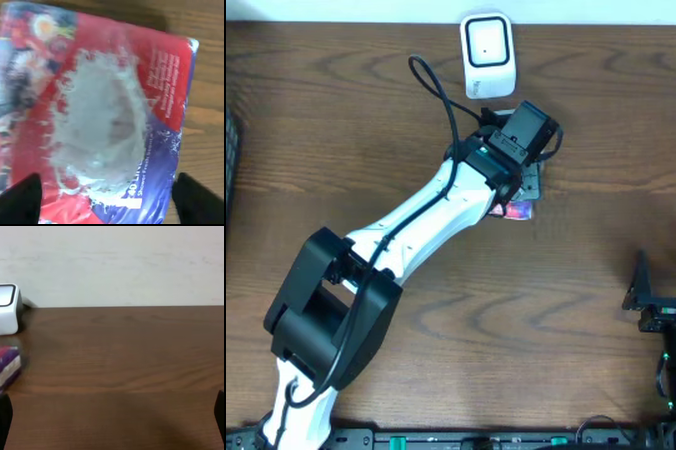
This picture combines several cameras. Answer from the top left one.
How long is a straight line from the fingertips to the packet @ x=93, y=118?
a. 3 cm
b. 5 cm
c. 2 cm
a
